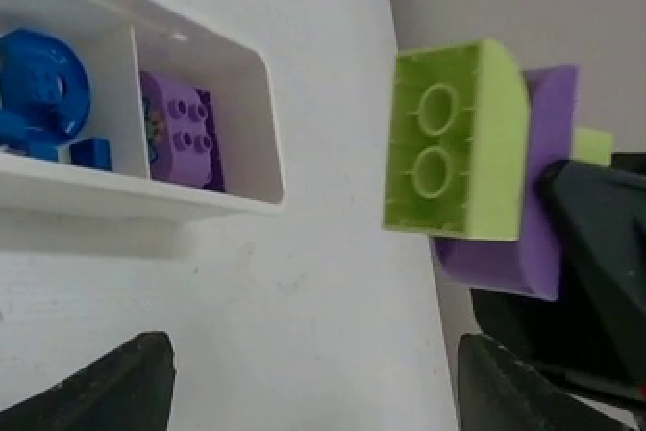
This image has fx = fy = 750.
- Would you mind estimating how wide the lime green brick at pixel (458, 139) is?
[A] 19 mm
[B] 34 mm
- B
